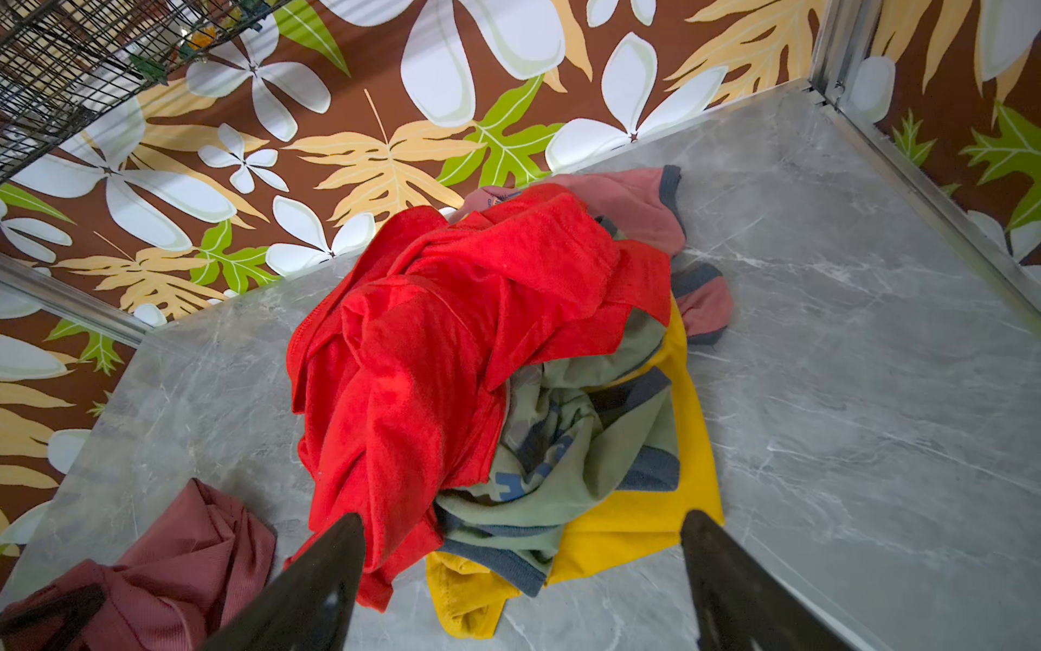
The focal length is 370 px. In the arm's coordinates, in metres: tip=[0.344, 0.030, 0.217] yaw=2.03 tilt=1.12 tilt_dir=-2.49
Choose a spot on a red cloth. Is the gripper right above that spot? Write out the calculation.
Red cloth: at (489, 294)
Where the gripper would land: (627, 572)
Gap right in the picture: about -0.039 m
Gap up in the picture: about 0.129 m
Picture right, in the arm's axes = (cos(yaw), sin(yaw)) = (cos(2.03), sin(2.03)) = (-0.443, 0.896)
Picture up, in the arm's axes = (-sin(yaw), cos(yaw)) = (-0.896, -0.443)
Move = gap right * picture right + gap up * picture up = -0.039 * (-0.443, 0.896) + 0.129 * (-0.896, -0.443) = (-0.098, -0.092) m
Goal = tip + move = (0.344, 0.030) + (-0.098, -0.092) = (0.246, -0.062) m
Distance to move = sqrt((-0.098)^2 + (-0.092)^2) = 0.134 m
Lined up (within 0.02 m)? 0.134 >= 0.02, so no
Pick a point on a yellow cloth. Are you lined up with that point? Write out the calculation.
Yellow cloth: at (630, 527)
Where the gripper would land: (627, 572)
Gap right in the picture: about 0.010 m
Gap up in the picture: about 0.022 m
Picture right, in the arm's axes = (cos(yaw), sin(yaw)) = (cos(2.03), sin(2.03)) = (-0.443, 0.896)
Picture up, in the arm's axes = (-sin(yaw), cos(yaw)) = (-0.896, -0.443)
Move = gap right * picture right + gap up * picture up = 0.010 * (-0.443, 0.896) + 0.022 * (-0.896, -0.443) = (-0.024, -0.001) m
Goal = tip + move = (0.344, 0.030) + (-0.024, -0.001) = (0.320, 0.029) m
Distance to move = sqrt((-0.024)^2 + (-0.001)^2) = 0.024 m
Lined up (within 0.02 m)? 0.024 >= 0.02, so no
